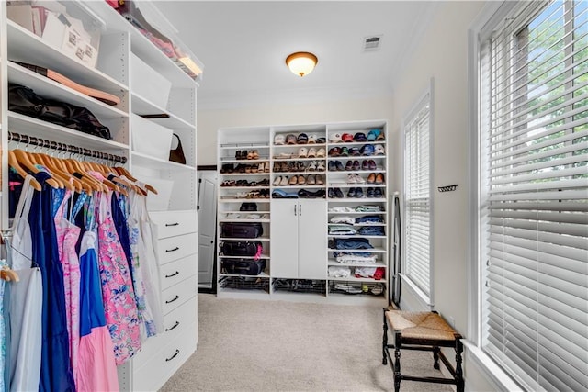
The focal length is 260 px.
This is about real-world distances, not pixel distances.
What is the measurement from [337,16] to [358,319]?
2892 millimetres

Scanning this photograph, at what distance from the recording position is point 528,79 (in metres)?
1.18

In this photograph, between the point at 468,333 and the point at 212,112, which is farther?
the point at 212,112

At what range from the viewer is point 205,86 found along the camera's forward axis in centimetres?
349

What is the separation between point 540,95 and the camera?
106 cm

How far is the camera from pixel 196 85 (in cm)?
222

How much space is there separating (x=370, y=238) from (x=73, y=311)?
2969 millimetres

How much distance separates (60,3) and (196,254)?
1.70m

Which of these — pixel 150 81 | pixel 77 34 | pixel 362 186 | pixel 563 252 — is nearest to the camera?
pixel 563 252

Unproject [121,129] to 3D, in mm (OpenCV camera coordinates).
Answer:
(-1026, -394, 1541)

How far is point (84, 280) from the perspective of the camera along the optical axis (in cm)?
111

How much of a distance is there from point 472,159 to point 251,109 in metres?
3.01

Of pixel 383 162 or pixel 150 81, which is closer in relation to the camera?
pixel 150 81

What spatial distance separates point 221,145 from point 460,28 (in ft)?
9.56

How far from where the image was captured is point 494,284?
1360 mm

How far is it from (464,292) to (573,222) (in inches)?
32.1

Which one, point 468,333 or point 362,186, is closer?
point 468,333

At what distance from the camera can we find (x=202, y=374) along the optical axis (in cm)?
188

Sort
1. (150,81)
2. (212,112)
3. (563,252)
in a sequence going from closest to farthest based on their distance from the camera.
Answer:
(563,252) → (150,81) → (212,112)

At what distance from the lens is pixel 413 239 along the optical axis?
268 cm

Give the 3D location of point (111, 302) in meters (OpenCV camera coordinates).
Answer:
(-0.88, 0.51, 1.25)

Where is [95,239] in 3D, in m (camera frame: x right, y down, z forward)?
(-0.91, 0.20, 1.18)

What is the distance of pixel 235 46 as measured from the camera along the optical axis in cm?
255
